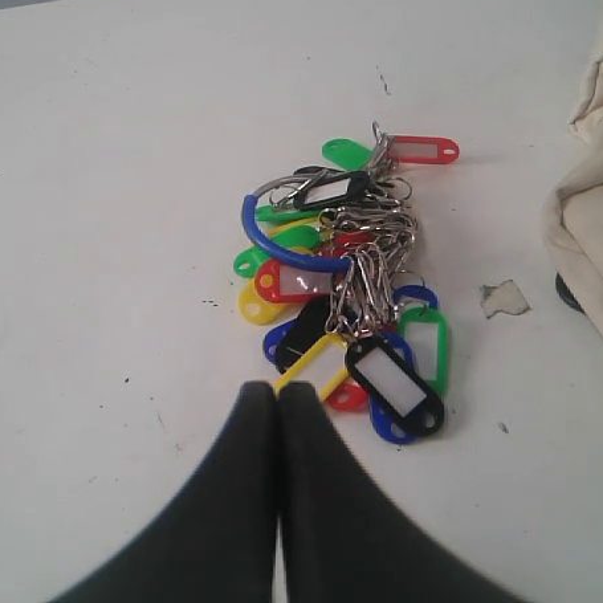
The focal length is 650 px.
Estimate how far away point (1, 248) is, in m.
0.382
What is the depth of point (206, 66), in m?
0.513
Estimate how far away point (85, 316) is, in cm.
33.3
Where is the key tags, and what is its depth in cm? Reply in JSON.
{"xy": [357, 292], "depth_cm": 30.0}
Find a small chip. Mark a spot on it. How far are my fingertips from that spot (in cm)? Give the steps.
Where the fingertips would meet: at (276, 429), depth: about 12.0 cm
Small chip: at (502, 297), depth: about 30.9 cm
Forward = object depth - fingertip depth = 30.9 - 12.0 = 18.9 cm
Right of the fingertips: about 10.9 cm
Down from the fingertips: about -1.2 cm
Distance = sqrt(forward^2 + right^2 + down^2) = sqrt(18.9^2 + 10.9^2 + (-1.2)^2) = 21.9 cm
